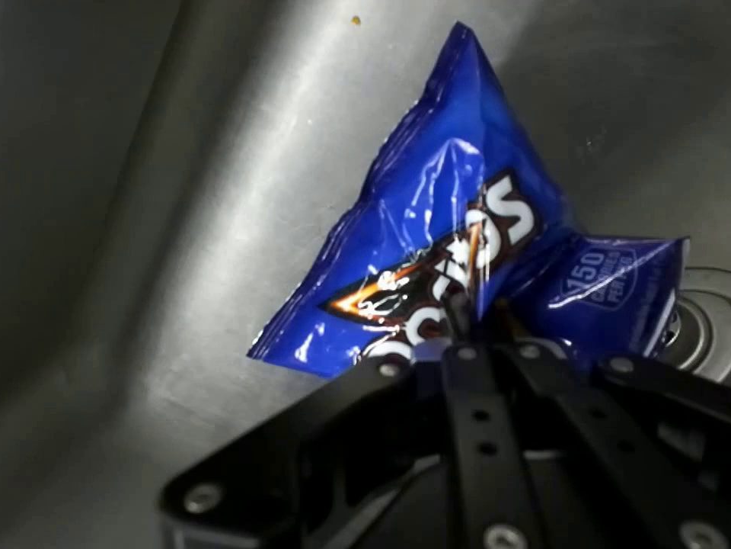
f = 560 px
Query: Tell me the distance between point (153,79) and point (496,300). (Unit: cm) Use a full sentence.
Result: The straight-line distance between point (153,79) and point (496,300) is 16 cm.
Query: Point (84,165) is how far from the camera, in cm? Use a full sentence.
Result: The depth of point (84,165) is 21 cm.
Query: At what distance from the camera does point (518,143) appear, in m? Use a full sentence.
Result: Seen from the camera, point (518,143) lies at a depth of 0.15 m.
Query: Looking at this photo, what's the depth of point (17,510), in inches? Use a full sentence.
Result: Looking through the camera, point (17,510) is about 9 in away.
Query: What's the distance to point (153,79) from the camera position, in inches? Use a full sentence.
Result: The distance from the camera to point (153,79) is 9 in.
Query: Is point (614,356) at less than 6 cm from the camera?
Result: no
